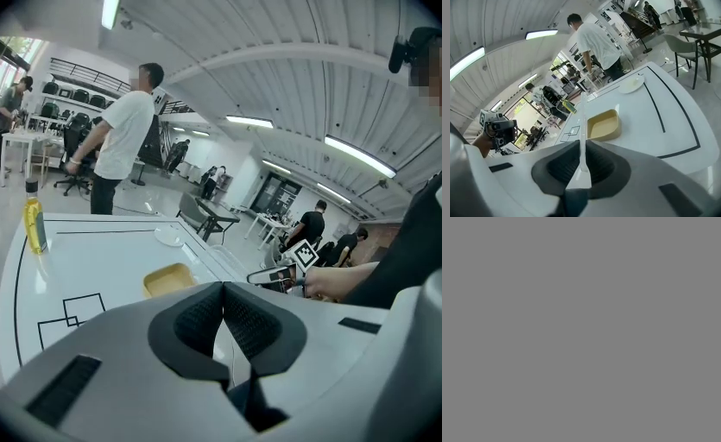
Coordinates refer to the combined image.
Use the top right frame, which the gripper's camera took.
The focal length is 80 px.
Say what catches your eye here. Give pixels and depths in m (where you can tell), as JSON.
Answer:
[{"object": "white plate", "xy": [632, 84], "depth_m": 0.386}, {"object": "shallow yellow tray", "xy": [603, 124], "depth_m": 0.363}, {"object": "thin white strip", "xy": [582, 138]}]

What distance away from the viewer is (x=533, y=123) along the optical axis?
4.34m

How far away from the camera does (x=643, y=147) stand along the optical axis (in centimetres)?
18.8

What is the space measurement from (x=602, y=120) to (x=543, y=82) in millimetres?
5736

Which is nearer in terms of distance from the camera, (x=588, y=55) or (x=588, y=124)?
(x=588, y=124)

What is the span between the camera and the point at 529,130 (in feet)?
13.46

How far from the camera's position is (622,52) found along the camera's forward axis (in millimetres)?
2727

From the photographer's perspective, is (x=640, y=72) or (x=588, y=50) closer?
(x=640, y=72)

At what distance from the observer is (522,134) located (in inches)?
147.45

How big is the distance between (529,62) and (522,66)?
1.255 feet

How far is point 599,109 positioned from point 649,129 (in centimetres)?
31.6

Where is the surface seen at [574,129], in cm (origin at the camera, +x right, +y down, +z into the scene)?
(-8.0, 14.9, 54.5)

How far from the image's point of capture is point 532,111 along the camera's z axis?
174.14 inches

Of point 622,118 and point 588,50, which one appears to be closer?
point 622,118

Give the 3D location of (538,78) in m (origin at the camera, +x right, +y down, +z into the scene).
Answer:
(-3.264, -2.026, 4.649)

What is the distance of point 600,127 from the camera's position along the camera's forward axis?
36.0 centimetres

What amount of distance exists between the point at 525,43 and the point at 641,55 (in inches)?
170.62

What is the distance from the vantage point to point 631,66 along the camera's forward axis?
2.42 meters
